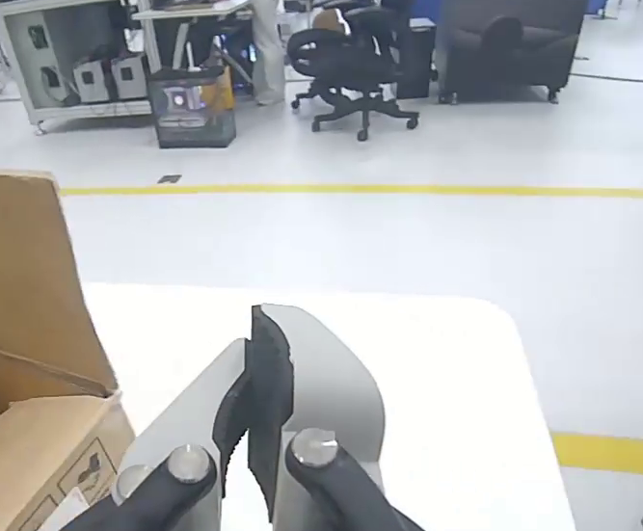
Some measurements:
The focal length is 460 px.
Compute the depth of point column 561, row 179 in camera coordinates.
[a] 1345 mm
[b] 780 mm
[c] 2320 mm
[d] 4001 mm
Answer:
[c]
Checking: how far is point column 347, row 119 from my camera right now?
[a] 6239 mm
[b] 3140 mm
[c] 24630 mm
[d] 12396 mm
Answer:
[b]
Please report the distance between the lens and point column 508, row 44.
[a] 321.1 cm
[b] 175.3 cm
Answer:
[a]
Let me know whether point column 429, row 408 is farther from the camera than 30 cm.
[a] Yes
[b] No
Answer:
[a]
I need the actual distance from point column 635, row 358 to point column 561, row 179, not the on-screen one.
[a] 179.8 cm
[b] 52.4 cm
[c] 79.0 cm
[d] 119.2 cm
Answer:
[d]
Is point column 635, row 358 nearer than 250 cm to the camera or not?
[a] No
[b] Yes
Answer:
[b]
